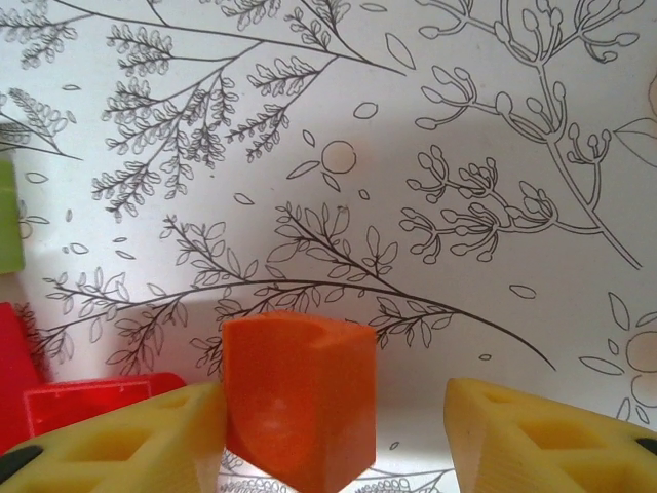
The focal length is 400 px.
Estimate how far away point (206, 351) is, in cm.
11.1
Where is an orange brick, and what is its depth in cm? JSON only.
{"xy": [300, 372], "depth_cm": 8.6}
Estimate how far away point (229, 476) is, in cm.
11.3
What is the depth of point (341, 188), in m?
0.106
